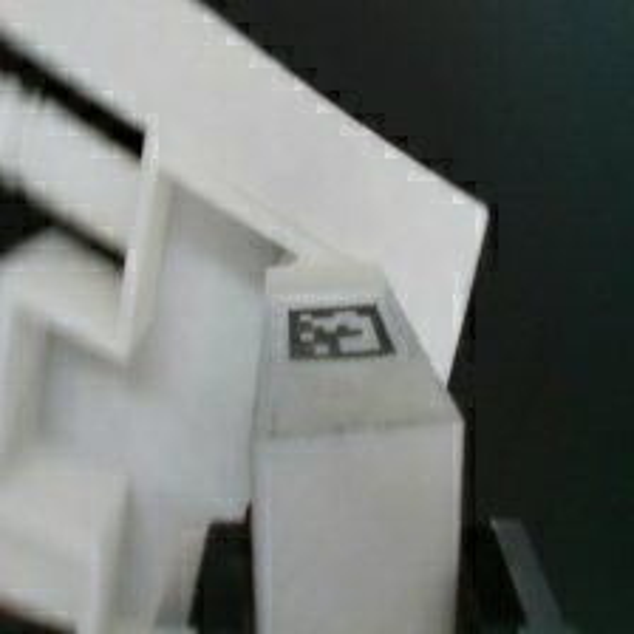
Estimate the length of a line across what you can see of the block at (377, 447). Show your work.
Real span ≈ 3.0 cm
Opposite edges: (256, 447), (462, 447)
Span in pixels = 462 − 256 = 206 px
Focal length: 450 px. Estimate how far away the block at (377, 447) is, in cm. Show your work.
Depth = focal length × real span ÷ span in pixels = 450 × 3.0 ÷ 206 = 6.6 cm
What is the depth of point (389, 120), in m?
0.15
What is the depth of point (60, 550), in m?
0.14
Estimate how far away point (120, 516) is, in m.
0.15
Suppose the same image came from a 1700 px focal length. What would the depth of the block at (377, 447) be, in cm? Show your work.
Depth = focal length × real span ÷ span in pixels = 1700 × 3.0 ÷ 206 = 24.8 cm
